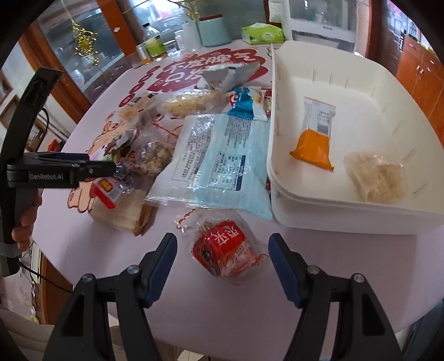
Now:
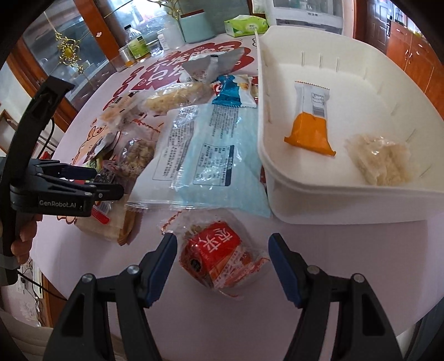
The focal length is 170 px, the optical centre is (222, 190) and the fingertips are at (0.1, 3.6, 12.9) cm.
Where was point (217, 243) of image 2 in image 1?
[226, 238]
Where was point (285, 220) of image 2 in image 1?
[285, 223]
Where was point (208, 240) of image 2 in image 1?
[218, 234]
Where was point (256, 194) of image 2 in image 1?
[261, 199]
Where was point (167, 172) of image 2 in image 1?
[185, 174]
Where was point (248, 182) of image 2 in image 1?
[255, 188]
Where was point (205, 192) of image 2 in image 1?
[218, 194]
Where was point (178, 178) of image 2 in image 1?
[195, 180]
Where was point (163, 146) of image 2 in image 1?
[182, 150]
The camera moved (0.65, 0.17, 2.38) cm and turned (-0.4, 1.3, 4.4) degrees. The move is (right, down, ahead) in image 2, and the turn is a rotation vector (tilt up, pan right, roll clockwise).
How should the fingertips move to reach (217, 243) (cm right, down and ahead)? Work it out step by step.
Same point in image 1: (226, 238)
Lens distortion: small
Without the rotation = (226, 238) rotated by (0.4, -1.3, -4.4) degrees = (226, 236)
Shift in x = 226 - 217 = 9 px, too small to triangulate
Depth ≈ 11.5 cm
Right of the camera = (x - centre x) × depth / focal length = (217 - 222) × 11.5 / 170 = -0.3 cm
Down from the camera = (y - centre y) × depth / focal length = (243 - 190) × 11.5 / 170 = 3.6 cm
From the fingertips = (right, down, depth) - fingertips = (-0.3, 3.6, 11.5) - (0.1, 3.6, 12.9) = (-0.4, 0.0, -1.4) cm
Would the fingertips close on that exact spot? yes
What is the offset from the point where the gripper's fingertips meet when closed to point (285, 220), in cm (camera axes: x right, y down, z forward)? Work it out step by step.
Same point in image 1: (285, 223)
Lens distortion: small
Without the rotation = (285, 223) rotated by (0.4, -1.3, -4.4) degrees = (283, 217)
Shift in y = 217 - 220 = -3 px, too small to triangulate
Depth ≈ 12.6 cm
Right of the camera ≈ 5.0 cm
Down from the camera ≈ 2.3 cm
From the fingertips = (right, down, depth) - fingertips = (5.0, 2.3, 12.6) - (0.1, 3.6, 12.9) = (4.9, -1.3, -0.3) cm
Would the fingertips close on that exact spot? maybe
